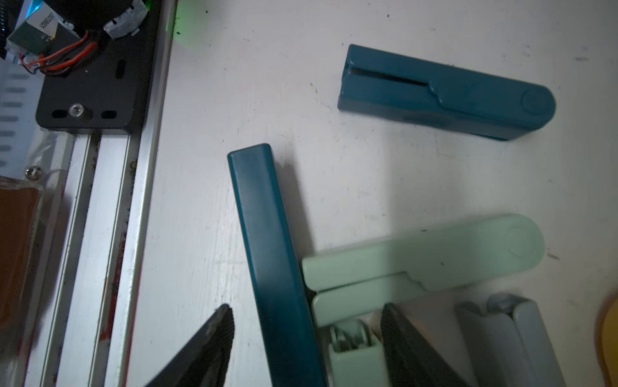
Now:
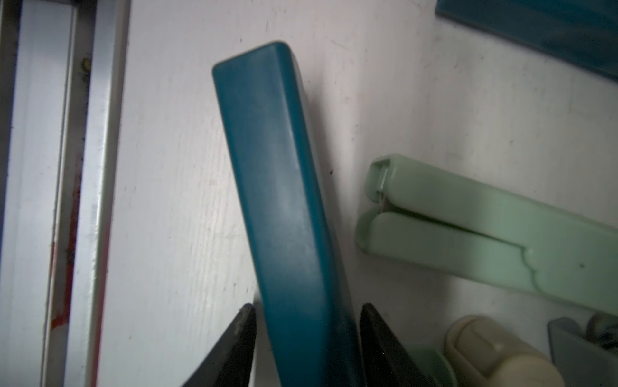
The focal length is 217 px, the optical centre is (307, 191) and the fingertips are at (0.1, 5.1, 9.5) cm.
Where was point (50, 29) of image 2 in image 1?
[115, 148]
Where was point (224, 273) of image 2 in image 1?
[215, 289]
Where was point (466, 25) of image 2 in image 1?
[360, 113]
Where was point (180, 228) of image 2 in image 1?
[186, 259]
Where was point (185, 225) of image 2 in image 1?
[190, 257]
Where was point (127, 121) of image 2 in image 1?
[156, 195]
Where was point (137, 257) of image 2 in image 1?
[158, 282]
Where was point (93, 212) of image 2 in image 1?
[132, 254]
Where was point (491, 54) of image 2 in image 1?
[378, 127]
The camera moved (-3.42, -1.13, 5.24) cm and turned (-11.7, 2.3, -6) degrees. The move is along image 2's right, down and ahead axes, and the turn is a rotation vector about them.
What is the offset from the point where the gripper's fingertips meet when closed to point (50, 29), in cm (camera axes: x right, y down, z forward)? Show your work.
Match in image 1: (115, 148)
Lens distortion: small, but non-square pixels can throw off triangulation
Depth by eye ~ 9.2 cm
Right of the camera ~ -10.9 cm
Down from the camera ~ -6.4 cm
From the fingertips = (right, down, depth) - fingertips = (-10.9, -6.4, 9.2) - (0.1, 5.1, 9.5) = (-11.0, -11.5, -0.3) cm
Between the fingers? no
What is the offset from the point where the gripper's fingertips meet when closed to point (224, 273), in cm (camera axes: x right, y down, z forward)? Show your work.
Match in image 1: (215, 289)
Lens distortion: small, but non-square pixels can throw off triangulation
Depth by eye ~ 9.8 cm
Right of the camera ~ -3.8 cm
Down from the camera ~ 3.5 cm
From the fingertips = (right, down, depth) - fingertips = (-3.8, 3.5, 9.8) - (0.1, 5.1, 9.5) = (-3.9, -1.6, 0.3) cm
Between the fingers? maybe
